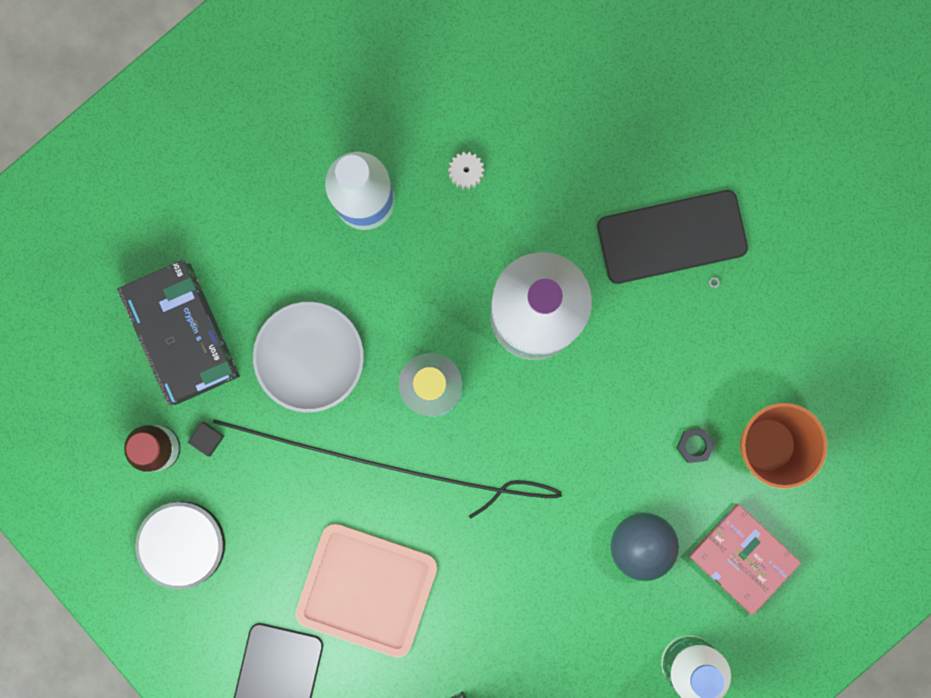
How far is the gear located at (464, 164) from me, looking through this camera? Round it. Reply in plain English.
Approximately 2.1 meters.
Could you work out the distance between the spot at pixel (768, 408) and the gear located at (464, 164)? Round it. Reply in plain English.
I'd say 0.4 meters.
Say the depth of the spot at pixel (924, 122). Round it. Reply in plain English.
It's 2.1 meters away.
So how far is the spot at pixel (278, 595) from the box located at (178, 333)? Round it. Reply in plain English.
Close to 0.3 meters.
